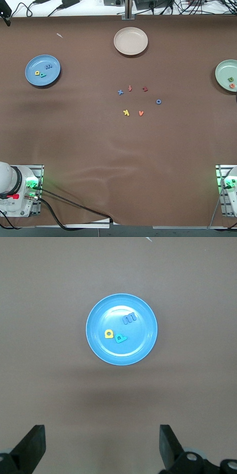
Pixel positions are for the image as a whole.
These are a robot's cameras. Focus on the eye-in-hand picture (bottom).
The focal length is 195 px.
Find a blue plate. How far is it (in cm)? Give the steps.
Location: (103, 346)
Edge pixels: (121, 293), (121, 365)
Apparent size = 365 − 293 = 72 px
Actual size ≈ 19.8 cm
Depth = focal length × actual size / apparent size = 195 × 19.8 / 72 = 53.6 cm
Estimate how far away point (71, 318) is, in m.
0.554
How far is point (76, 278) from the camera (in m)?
0.537
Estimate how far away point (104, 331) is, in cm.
55.3
